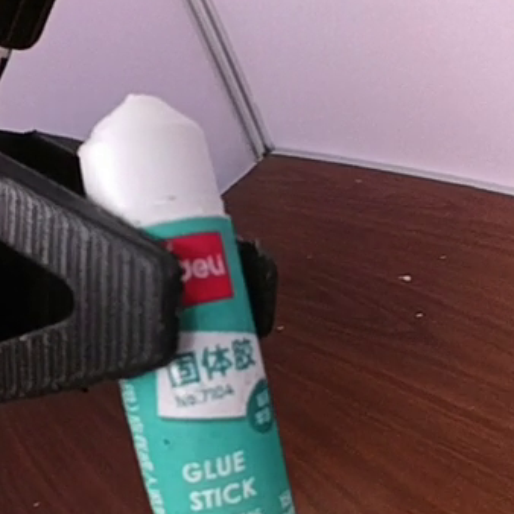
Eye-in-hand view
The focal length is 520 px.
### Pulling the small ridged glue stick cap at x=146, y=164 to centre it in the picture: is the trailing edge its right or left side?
left

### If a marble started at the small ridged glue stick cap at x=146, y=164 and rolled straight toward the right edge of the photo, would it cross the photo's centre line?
yes

